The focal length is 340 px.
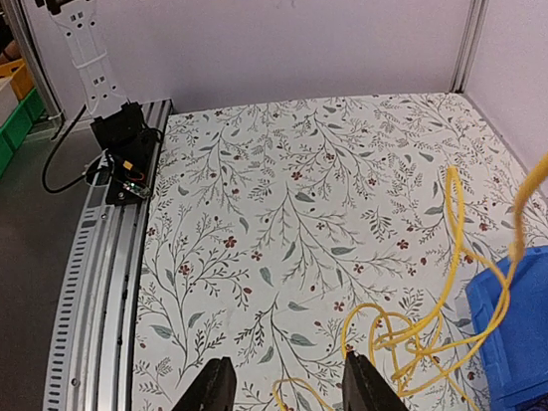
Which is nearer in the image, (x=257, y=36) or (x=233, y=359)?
(x=233, y=359)

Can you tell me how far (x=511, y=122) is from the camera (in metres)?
0.598

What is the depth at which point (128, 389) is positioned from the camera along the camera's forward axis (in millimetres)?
348

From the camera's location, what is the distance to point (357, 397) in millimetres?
79

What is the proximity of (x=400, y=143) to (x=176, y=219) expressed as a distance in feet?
1.393

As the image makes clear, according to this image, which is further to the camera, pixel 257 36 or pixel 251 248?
pixel 257 36

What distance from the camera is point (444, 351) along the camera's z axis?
357mm

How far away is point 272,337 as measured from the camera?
1.279 ft

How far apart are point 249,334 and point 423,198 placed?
1.126 ft

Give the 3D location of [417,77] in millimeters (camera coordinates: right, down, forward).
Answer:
(358, -320, 756)

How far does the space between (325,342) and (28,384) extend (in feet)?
1.351

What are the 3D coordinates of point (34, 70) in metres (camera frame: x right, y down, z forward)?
(-0.549, -0.304, 0.598)

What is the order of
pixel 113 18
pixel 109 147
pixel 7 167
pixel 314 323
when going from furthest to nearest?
pixel 7 167
pixel 113 18
pixel 109 147
pixel 314 323

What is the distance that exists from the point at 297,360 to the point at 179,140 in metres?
0.466

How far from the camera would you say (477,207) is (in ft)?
1.627

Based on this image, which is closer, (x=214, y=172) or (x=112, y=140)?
(x=112, y=140)

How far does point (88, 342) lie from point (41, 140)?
567 millimetres

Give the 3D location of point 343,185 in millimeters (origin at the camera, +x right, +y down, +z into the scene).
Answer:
(113, -32, 543)

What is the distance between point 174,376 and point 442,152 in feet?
1.904

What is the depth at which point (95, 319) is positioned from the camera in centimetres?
40.7

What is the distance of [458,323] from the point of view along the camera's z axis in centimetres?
37.7

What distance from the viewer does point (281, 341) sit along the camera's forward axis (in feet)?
1.267

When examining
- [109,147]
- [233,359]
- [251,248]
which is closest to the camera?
[233,359]
